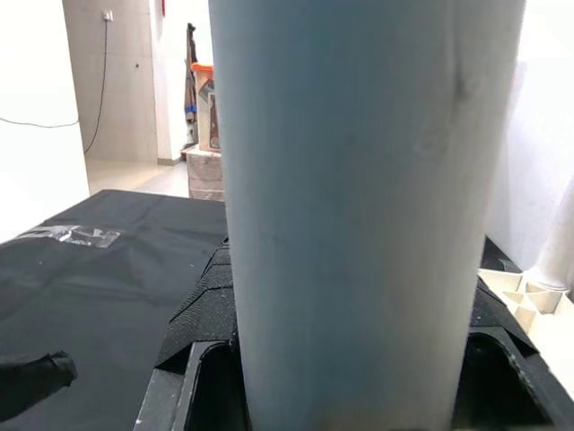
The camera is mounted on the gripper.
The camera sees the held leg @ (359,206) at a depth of 1.8 inches.
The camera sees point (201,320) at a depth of 2.5 inches.
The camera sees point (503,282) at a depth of 18.6 inches.
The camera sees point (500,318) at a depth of 2.6 inches.
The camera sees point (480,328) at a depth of 2.5 inches.
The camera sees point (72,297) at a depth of 16.4 inches.
